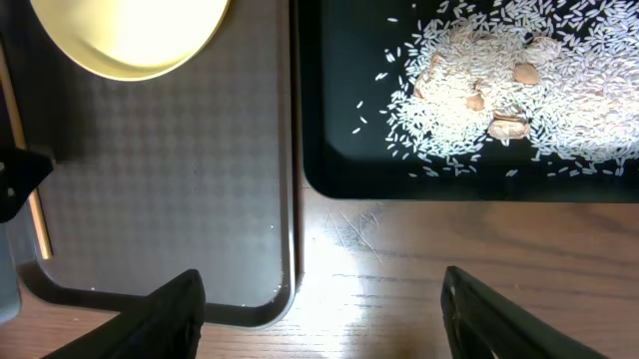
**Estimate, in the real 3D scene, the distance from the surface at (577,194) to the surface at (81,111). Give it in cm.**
Roughly 41.6 centimeters

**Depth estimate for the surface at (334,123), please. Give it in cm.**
Roughly 25.9 centimeters

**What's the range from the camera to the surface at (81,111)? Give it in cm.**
Roughly 29.8 centimeters

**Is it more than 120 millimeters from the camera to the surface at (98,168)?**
Yes

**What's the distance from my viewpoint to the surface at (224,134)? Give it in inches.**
Roughly 10.9 inches

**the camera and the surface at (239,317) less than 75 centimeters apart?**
Yes

